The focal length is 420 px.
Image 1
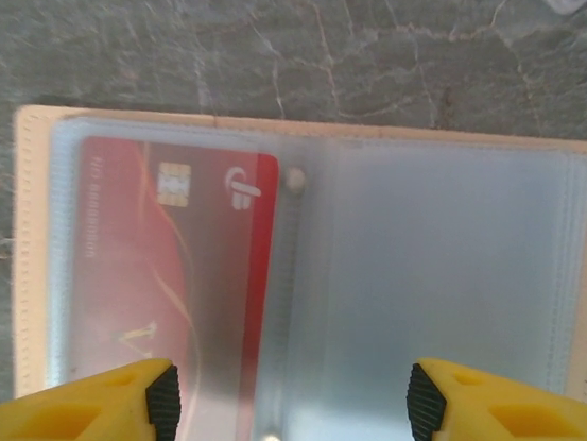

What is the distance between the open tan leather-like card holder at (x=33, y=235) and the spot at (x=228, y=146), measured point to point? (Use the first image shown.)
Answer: roughly 2.6 inches
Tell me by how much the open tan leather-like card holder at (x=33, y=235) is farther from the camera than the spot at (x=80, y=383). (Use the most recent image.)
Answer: roughly 1.8 inches
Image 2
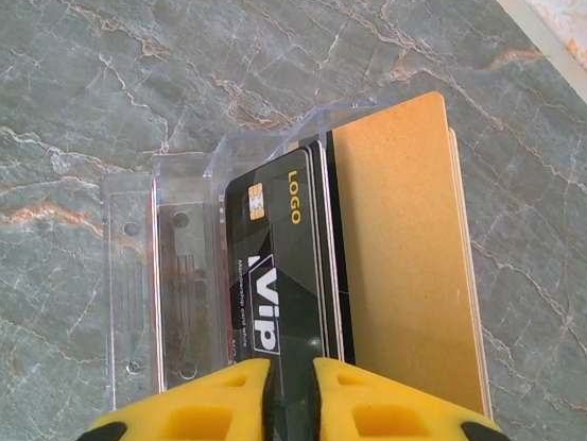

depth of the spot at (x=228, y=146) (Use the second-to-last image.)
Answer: roughly 4.2 inches
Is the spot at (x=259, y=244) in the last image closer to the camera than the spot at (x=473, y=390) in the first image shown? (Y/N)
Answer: N
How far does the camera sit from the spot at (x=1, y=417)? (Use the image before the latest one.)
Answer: roughly 2.5 inches
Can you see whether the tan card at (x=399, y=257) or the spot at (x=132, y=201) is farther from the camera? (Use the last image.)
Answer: the spot at (x=132, y=201)
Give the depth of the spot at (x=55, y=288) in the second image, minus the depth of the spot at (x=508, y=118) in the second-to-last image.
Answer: 3.3 inches
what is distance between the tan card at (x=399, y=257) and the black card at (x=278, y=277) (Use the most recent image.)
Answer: roughly 1.4 inches
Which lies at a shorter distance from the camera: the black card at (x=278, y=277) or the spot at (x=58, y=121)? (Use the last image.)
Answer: the black card at (x=278, y=277)
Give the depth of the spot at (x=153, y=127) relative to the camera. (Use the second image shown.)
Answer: roughly 8.0 inches
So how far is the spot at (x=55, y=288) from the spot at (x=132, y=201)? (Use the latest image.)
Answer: roughly 2.0 inches
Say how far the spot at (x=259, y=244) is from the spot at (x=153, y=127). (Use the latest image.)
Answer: roughly 4.4 inches
